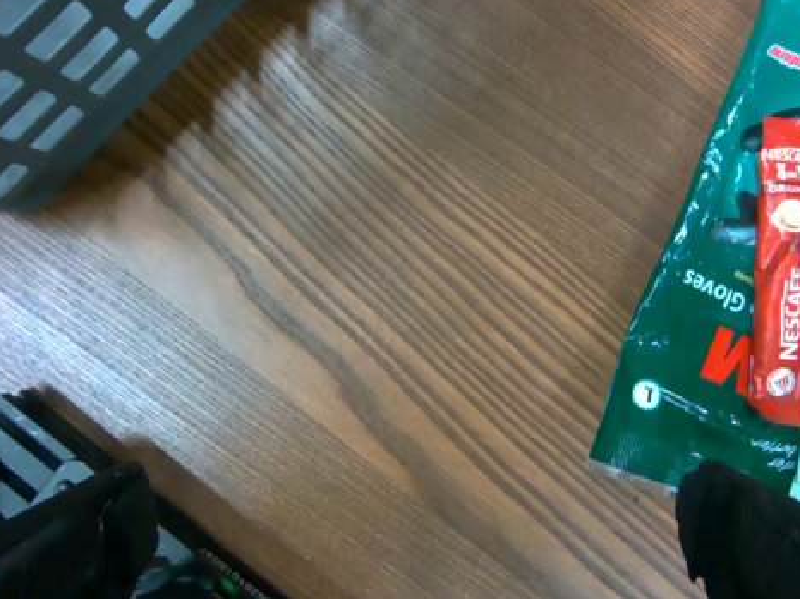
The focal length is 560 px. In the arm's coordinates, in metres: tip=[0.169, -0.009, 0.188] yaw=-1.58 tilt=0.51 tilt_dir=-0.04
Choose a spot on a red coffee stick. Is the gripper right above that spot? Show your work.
Red coffee stick: at (788, 155)
Going straight down, the gripper lands at: (417, 377)
Offset right in the picture ≈ 0.188 m
Offset up in the picture ≈ 0.116 m
Picture right, in the arm's axes = (cos(yaw), sin(yaw)) = (cos(-1.58), sin(-1.58)) = (-0.009, -1.000)
Picture up, in the arm's axes = (-sin(yaw), cos(yaw)) = (1.000, -0.009)
Move = offset right × picture right + offset up × picture up = 0.188 × (-0.009, -1.000) + 0.116 × (1.000, -0.009) = (0.114, -0.189) m
New position = tip + move = (0.169, -0.009) + (0.114, -0.189) = (0.283, -0.198) m
Length of the move = √(0.114² + (-0.189)²) = 0.221 m
Lined up (within 0.02 m)? 0.221 ≥ 0.02, so no
